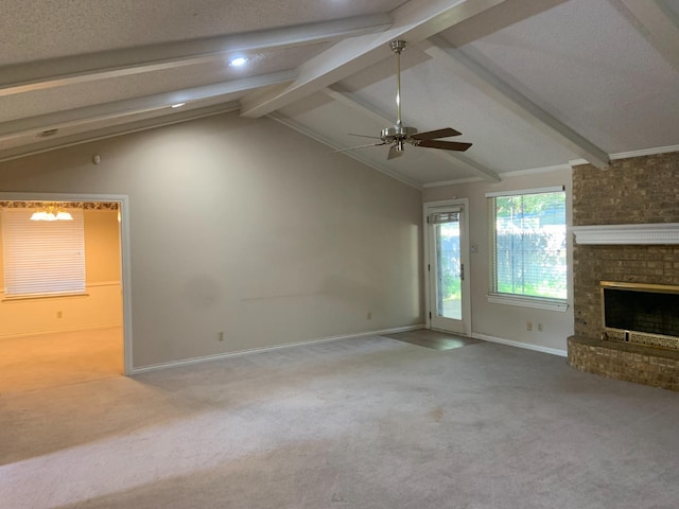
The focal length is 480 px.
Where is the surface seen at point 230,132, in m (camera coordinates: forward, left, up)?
(6.02, 1.37, 1.54)

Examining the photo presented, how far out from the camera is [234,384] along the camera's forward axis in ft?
16.2

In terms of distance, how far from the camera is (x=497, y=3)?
3.04 meters

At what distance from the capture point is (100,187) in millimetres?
5250

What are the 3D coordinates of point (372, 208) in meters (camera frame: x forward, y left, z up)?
(7.25, -0.51, 0.70)

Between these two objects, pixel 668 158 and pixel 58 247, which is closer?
pixel 668 158

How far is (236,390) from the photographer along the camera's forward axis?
472cm

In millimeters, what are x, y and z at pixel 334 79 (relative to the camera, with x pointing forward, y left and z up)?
(4586, 46, 1685)

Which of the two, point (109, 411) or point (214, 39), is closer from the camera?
point (214, 39)

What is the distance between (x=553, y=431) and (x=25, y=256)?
25.9ft

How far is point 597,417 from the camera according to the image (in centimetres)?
387

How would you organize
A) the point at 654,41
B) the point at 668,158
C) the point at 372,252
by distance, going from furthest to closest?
the point at 372,252, the point at 668,158, the point at 654,41

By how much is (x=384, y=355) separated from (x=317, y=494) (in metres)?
3.28

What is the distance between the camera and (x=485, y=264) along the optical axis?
265 inches

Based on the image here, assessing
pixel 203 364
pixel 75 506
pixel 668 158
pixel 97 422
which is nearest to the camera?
pixel 75 506

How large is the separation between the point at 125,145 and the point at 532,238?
16.6ft

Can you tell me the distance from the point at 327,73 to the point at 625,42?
7.83 feet

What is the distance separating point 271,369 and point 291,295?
1295 mm

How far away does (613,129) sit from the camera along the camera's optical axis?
183 inches

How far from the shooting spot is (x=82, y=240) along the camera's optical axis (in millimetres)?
8180

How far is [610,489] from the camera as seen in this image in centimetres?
280

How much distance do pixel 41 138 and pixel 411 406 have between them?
4.30m

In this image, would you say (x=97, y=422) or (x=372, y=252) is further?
(x=372, y=252)
